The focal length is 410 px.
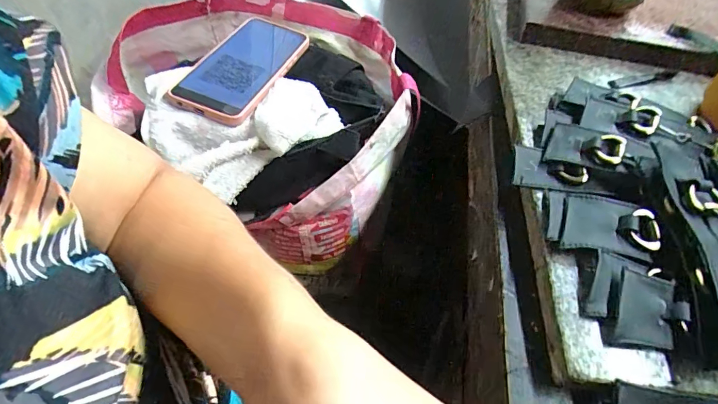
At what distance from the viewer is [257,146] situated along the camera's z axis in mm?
380

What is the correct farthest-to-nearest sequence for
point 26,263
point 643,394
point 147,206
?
point 147,206 → point 643,394 → point 26,263

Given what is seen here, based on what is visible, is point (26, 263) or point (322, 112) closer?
point (26, 263)

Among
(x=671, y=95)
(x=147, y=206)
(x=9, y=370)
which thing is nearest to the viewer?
(x=9, y=370)

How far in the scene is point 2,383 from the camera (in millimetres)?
153

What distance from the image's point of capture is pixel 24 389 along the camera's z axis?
15.7 centimetres

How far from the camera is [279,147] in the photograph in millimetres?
377

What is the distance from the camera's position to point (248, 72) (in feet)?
1.41

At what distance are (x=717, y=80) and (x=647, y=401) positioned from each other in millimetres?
272

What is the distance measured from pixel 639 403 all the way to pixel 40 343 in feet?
0.89

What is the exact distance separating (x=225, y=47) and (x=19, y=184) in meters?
0.31

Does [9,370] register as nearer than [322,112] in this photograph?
Yes

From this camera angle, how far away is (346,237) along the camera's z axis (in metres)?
0.44

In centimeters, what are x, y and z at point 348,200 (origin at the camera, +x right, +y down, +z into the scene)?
(-1.0, -0.2, 40.7)

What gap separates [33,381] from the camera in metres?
0.16

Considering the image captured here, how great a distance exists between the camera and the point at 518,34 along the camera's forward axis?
39.1 centimetres

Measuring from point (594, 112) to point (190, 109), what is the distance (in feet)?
1.13

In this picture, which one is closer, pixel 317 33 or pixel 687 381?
pixel 687 381

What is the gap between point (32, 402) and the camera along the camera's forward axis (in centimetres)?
15.9

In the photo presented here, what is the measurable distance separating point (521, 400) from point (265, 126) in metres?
0.29

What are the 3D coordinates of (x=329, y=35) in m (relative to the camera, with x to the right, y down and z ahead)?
(-0.038, -0.217, 0.537)

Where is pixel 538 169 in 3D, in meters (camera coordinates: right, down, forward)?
(0.125, -0.023, 0.289)

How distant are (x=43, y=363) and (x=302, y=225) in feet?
0.84
